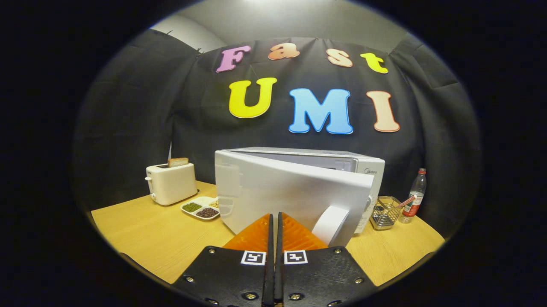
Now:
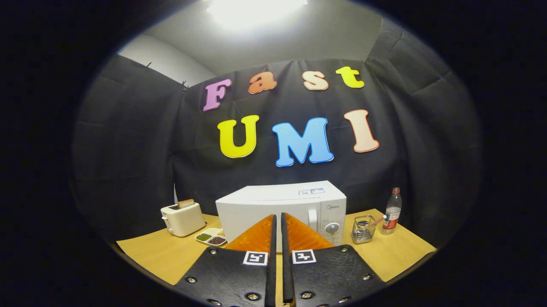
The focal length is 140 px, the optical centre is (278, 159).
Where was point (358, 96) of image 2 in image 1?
[381, 80]
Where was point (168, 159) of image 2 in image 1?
[169, 119]
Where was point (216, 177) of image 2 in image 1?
[218, 139]
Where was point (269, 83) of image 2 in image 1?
[291, 52]
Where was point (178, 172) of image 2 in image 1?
[177, 133]
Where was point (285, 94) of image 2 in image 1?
[307, 64]
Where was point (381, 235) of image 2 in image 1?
[400, 223]
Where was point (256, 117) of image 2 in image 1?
[274, 79]
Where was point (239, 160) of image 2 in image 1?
[248, 121]
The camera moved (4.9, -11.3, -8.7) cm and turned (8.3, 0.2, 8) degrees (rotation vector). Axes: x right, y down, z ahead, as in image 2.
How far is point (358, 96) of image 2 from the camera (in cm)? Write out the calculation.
In image 1: (381, 80)
Lens distortion: too large to triangulate
Depth by eye ≈ 74.1 cm
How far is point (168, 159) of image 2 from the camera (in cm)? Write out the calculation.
In image 1: (169, 119)
Lens distortion: too large to triangulate
Depth by eye ≈ 88.1 cm
